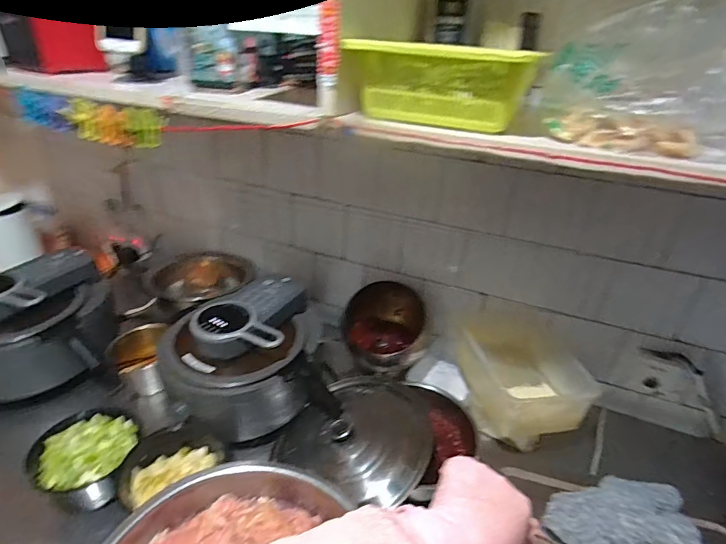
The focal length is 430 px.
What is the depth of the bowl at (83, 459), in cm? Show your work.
Edges: (28, 451), (131, 450)
True size ≈ 18.5 cm
Apparent size = sqrt((131 - 28)^2 + (451 - 450)^2) = 103 px
Depth = focal length * true size / apparent size = 430 * 18.5 / 103 = 77.2 cm
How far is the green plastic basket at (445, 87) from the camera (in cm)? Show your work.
Edges: (340, 44), (546, 61)
True size ≈ 26.4 cm
Apparent size = sqrt((546 - 340)^2 + (61 - 44)^2) = 207 px
Depth = focal length * true size / apparent size = 430 * 26.4 / 207 = 54.8 cm
